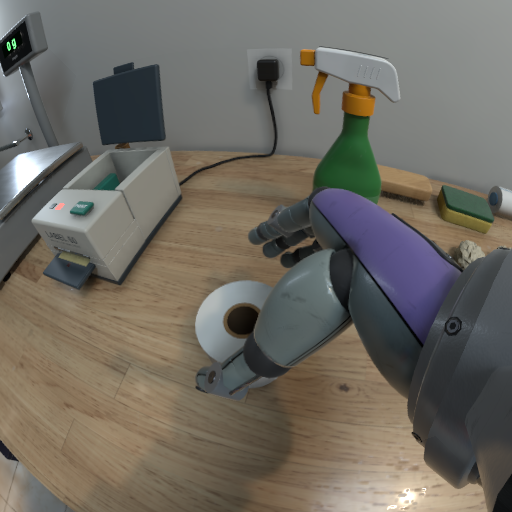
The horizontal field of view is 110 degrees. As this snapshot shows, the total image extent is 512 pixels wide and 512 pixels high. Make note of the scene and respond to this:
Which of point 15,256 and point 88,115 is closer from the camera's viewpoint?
point 15,256

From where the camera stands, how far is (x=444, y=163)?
16.09 inches

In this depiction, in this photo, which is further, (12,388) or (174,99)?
(174,99)

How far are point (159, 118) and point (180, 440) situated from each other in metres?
0.37

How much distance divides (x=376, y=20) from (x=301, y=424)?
537mm

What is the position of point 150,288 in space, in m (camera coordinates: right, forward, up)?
(-0.126, 0.300, -0.039)

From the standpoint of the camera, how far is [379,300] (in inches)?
2.47

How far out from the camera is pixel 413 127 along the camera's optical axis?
0.39 metres

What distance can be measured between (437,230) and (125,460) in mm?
478

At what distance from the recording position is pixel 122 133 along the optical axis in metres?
0.33

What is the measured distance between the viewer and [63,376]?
0.22 m

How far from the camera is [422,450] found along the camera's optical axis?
6.20 inches

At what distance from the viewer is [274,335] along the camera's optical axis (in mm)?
91

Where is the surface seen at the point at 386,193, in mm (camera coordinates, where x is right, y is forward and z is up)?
(217, 399, 104)

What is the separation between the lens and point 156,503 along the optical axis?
14.4 centimetres

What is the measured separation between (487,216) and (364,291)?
1.370ft

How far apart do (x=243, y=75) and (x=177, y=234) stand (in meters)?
0.31

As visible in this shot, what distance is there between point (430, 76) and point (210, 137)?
0.45 metres

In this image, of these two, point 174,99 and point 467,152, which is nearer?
point 467,152

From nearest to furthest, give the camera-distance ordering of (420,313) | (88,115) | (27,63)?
(420,313) → (27,63) → (88,115)

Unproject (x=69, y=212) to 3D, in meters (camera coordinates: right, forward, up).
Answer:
(-0.218, 0.256, 0.051)

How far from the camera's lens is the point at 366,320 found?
0.215 ft

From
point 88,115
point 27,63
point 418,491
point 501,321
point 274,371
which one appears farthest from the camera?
point 88,115
